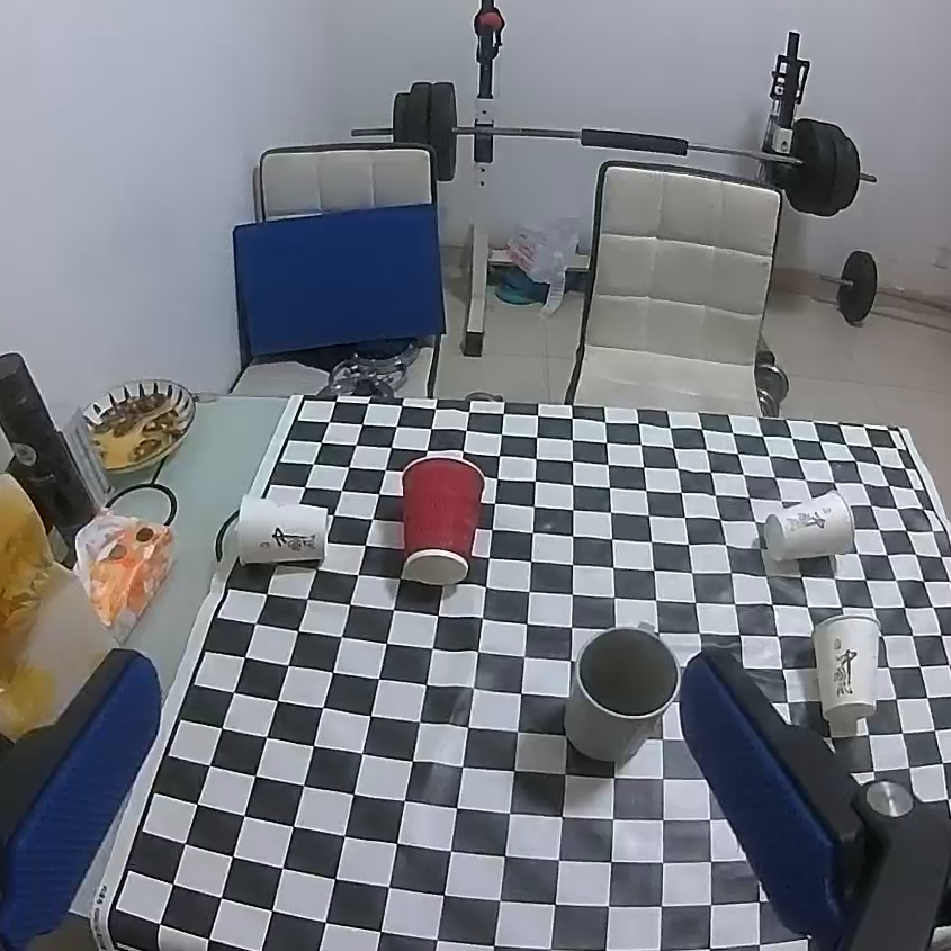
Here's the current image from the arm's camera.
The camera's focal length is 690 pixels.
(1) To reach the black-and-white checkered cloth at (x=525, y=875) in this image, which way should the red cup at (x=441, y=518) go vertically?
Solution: Down
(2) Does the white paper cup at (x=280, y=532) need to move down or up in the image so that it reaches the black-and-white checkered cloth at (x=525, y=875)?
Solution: Down
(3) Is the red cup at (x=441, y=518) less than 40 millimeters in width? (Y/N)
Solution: N
